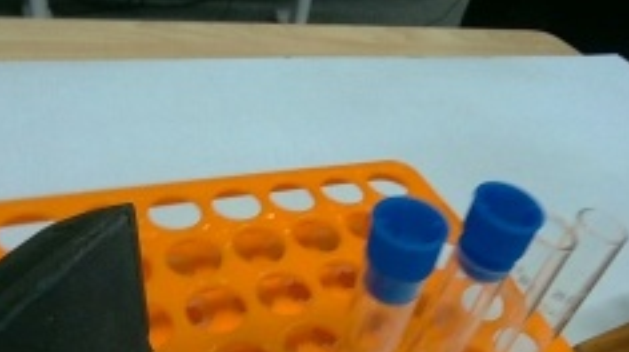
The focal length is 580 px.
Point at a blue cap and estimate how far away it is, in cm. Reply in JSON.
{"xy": [409, 225], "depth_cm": 12.2}
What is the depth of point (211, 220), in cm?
20.3
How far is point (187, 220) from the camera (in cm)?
24.4
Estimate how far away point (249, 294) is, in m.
0.18
